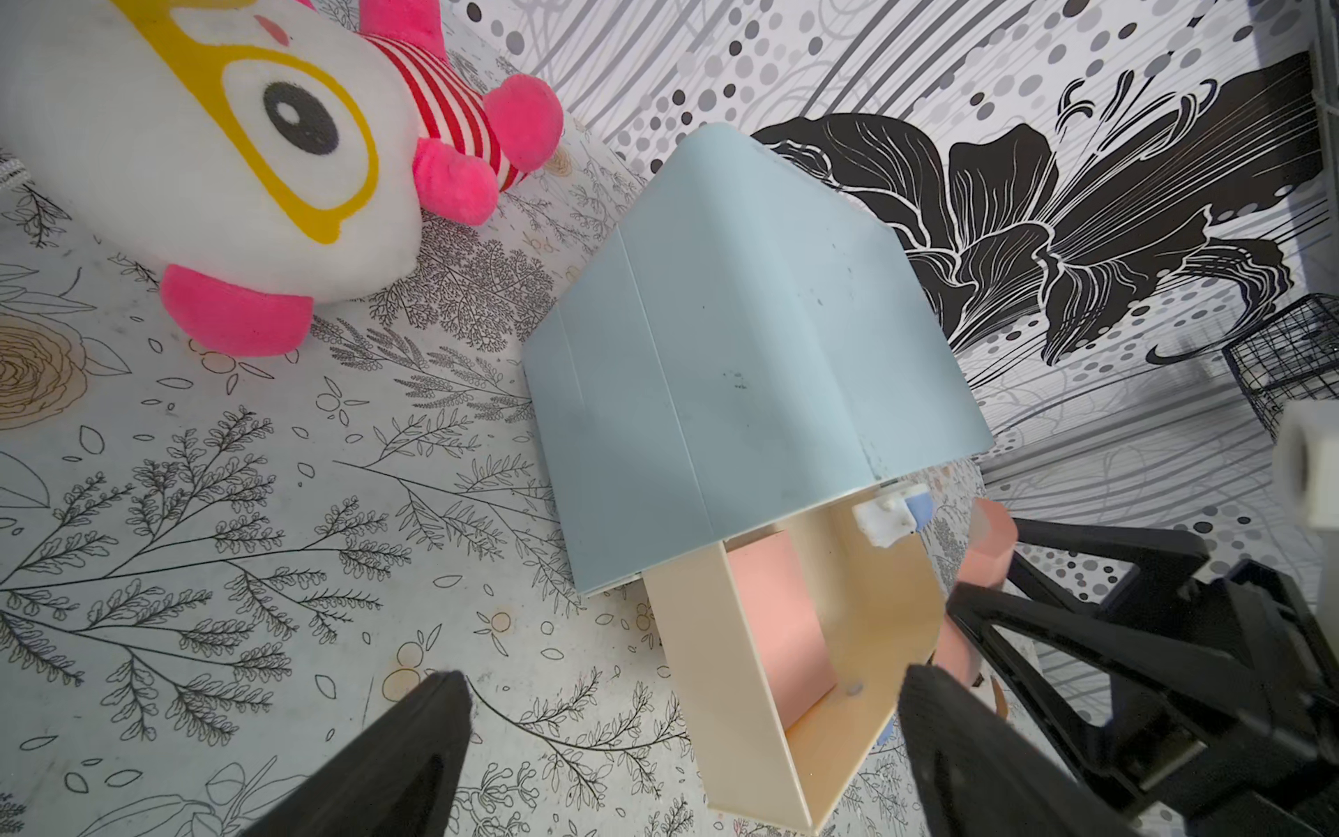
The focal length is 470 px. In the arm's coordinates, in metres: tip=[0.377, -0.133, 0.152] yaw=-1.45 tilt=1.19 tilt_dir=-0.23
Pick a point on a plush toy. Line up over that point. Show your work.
Plush toy: at (253, 141)
Spot straight below the gripper: (443, 721)
Error right in the picture ≈ -0.122 m
Error up in the picture ≈ 0.144 m
Picture right, in the arm's axes = (cos(yaw), sin(yaw)) = (cos(-1.45), sin(-1.45)) = (0.121, -0.993)
Picture up, in the arm's axes = (-sin(yaw), cos(yaw)) = (0.993, 0.121)
Move = error right × picture right + error up × picture up = -0.122 × (0.121, -0.993) + 0.144 × (0.993, 0.121) = (0.128, 0.139) m
Target = tip + move = (0.377, -0.133) + (0.128, 0.139) = (0.505, 0.006) m
Length of the move = √(0.128² + 0.139²) = 0.189 m
Lined up before moving (within 0.02 m)? 0.189 ≥ 0.02, so no
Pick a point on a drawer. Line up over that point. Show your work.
Drawer: at (778, 774)
Spot straight below the gripper: (443, 721)
Error right in the picture ≈ 0.082 m
Error up in the picture ≈ -0.016 m
Picture right, in the arm's axes = (cos(yaw), sin(yaw)) = (cos(-1.45), sin(-1.45)) = (0.121, -0.993)
Picture up, in the arm's axes = (-sin(yaw), cos(yaw)) = (0.993, 0.121)
Move = error right × picture right + error up × picture up = 0.082 × (0.121, -0.993) + (-0.016) × (0.993, 0.121) = (-0.006, -0.083) m
Target = tip + move = (0.377, -0.133) + (-0.006, -0.083) = (0.371, -0.216) m
Length of the move = √((-0.006)² + (-0.083)²) = 0.083 m
Lined up before moving (within 0.02 m)? 0.083 ≥ 0.02, so no
